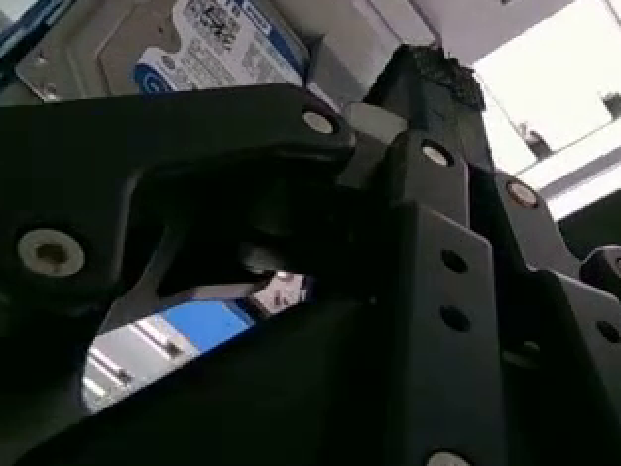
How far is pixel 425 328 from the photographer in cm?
7.9

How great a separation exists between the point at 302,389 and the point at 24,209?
31mm

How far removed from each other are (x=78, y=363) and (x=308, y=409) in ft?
0.07

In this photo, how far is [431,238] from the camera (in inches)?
3.69

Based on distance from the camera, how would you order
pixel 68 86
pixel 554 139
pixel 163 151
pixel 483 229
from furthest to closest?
1. pixel 554 139
2. pixel 68 86
3. pixel 483 229
4. pixel 163 151

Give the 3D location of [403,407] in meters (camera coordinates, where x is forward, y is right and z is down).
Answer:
(0.069, 0.008, 0.015)

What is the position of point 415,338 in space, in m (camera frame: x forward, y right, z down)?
(0.077, 0.010, 0.010)

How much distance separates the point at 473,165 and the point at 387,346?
0.06m

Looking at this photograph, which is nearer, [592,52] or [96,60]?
[96,60]

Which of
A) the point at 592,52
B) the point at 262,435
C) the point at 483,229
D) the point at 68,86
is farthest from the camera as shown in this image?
the point at 592,52

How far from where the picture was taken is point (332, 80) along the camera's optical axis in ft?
1.03

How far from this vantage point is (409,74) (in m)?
0.15

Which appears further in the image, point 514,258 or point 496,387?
point 514,258

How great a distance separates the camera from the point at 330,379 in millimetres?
80

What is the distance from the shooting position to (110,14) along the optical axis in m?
0.22

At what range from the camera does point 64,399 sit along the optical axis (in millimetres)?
76

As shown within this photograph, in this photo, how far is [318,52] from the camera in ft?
1.05

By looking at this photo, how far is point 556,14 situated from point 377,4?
0.08 metres

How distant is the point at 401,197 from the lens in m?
0.10

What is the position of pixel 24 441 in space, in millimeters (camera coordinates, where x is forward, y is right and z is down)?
(70, -24, 17)

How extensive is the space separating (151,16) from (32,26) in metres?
0.05

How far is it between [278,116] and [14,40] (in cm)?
11.0

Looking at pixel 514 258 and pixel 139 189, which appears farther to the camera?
pixel 514 258
